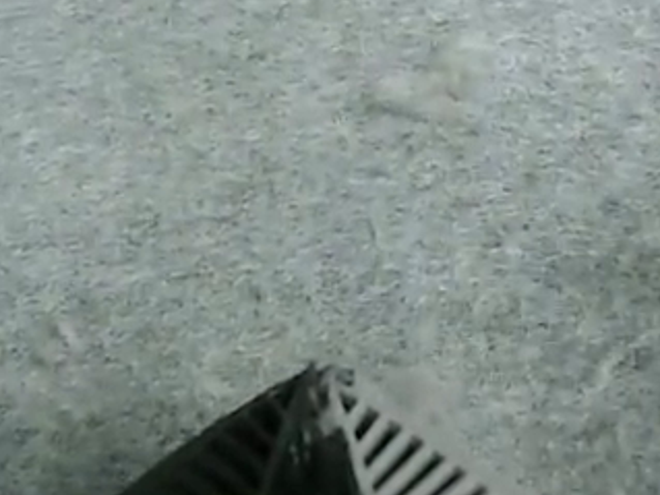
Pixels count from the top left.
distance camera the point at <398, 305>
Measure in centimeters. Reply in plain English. The depth of the point at <398, 305> is 24.2 centimeters.
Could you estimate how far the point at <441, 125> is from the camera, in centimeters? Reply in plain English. The estimated depth of the point at <441, 125> from the camera is 29.3 centimeters.
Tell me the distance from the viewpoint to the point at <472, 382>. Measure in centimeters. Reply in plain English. The camera is separated from the point at <472, 382> by 22.4 centimeters.
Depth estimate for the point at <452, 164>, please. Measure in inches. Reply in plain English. Seen from the camera, the point at <452, 164> lies at a depth of 11.0 inches.
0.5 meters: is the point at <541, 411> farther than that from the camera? No.
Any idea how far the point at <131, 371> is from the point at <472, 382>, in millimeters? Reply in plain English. Measured point to point, the point at <131, 371> and the point at <472, 382> are 84 millimeters apart.
